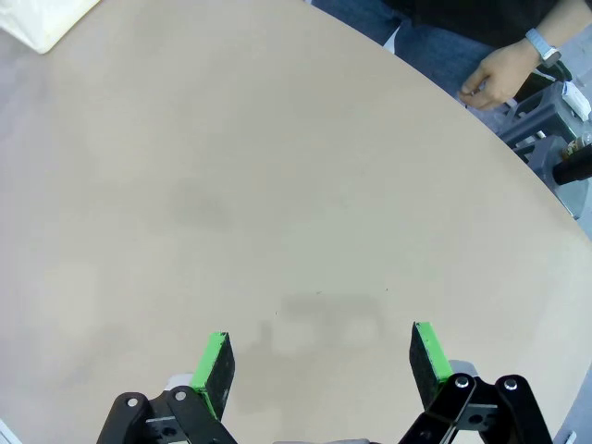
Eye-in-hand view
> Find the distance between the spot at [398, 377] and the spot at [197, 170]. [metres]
Somewhere around 0.234 m.
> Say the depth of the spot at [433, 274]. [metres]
I'd estimate 0.262 m.
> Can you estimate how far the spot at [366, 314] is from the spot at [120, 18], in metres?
Close to 0.399 m.
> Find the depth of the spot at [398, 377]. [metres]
Maybe 0.244 m.
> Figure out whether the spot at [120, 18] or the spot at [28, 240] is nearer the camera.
Pretty sure it's the spot at [28, 240].
